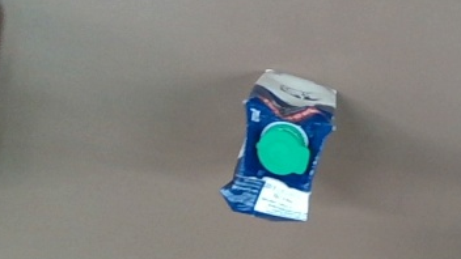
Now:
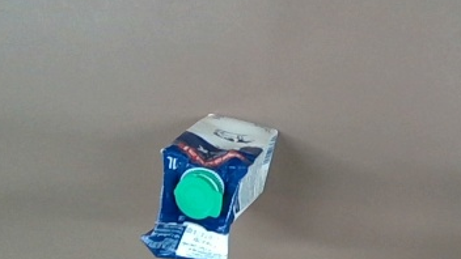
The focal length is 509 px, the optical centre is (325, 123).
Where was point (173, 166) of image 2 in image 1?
[256, 119]
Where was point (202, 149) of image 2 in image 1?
[276, 104]
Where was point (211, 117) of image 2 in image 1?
[271, 72]
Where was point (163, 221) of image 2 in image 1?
[243, 175]
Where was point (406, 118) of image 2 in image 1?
out of view
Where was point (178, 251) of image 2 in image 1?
[257, 207]
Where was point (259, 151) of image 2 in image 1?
[332, 109]
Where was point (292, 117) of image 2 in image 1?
[353, 78]
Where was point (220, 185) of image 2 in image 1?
[305, 140]
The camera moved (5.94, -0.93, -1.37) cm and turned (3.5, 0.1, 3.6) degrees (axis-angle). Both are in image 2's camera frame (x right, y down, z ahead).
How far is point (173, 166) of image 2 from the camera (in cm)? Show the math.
In image 1: (256, 119)
Lens distortion: small
Without the rotation = (256, 119) rotated by (-3.5, -0.1, -3.6) degrees = (256, 154)
Shift in x = 256 − 173 = 83 px
Pixels from centre = 256 − 325 = -69 px
Depth = (focal length × move right − pixels from centre × move ahead) / shift = (509 × 5.94 − (-69) × (-1.37)) / 83 = (3023.46 − 94.53) / 83 = 2928.93 / 83 = 35.3 cm
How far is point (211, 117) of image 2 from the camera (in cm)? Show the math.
In image 1: (271, 72)
Lens distortion: small
Without the rotation = (271, 72) rotated by (-3.5, -0.1, -3.6) degrees = (268, 107)
Shift in x = 268 − 211 = 57 px
Pixels from centre = 268 − 325 = -57 px
Depth = (focal length × move right − pixels from centre × move ahead) / shift = (509 × 5.94 − (-57) × (-1.37)) / 57 = (3023.46 − 78.09) / 57 = 2945.37 / 57 = 51.7 cm
